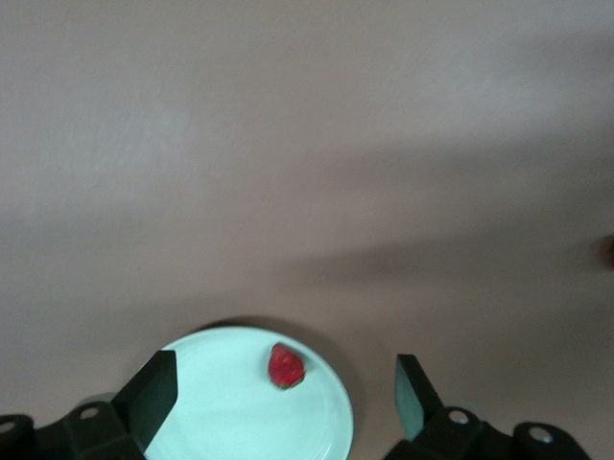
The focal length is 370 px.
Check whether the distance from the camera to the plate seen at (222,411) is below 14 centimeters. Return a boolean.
False
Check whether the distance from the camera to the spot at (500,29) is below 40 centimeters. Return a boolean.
True
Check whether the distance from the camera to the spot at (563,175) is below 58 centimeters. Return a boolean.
True
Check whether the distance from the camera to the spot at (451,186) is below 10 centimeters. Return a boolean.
False
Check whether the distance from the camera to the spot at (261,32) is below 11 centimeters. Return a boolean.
False
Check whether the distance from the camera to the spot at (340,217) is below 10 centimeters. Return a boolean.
False
